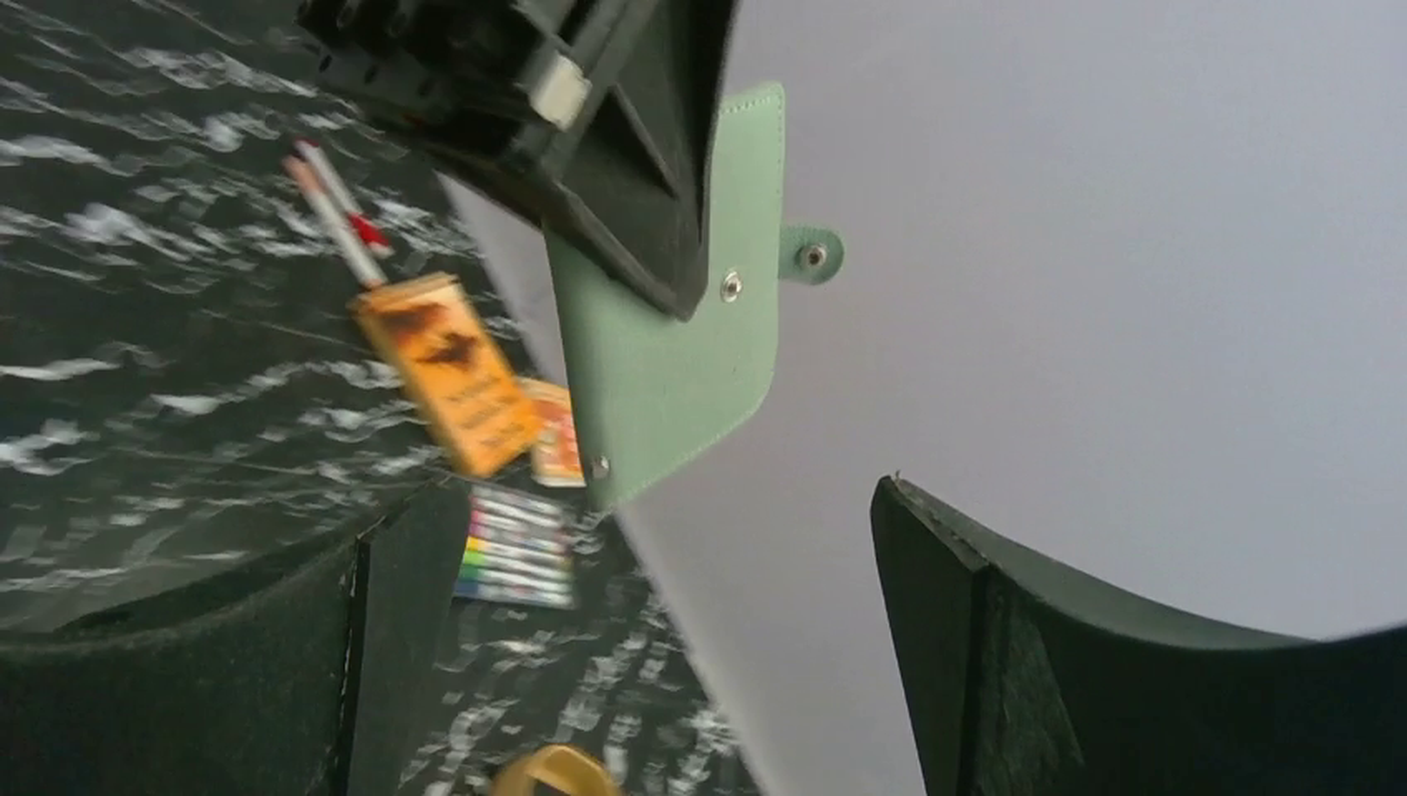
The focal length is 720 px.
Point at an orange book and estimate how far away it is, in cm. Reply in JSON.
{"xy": [417, 315], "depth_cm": 62.2}
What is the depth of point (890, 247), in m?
0.642
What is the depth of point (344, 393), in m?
0.549
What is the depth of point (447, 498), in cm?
13.7
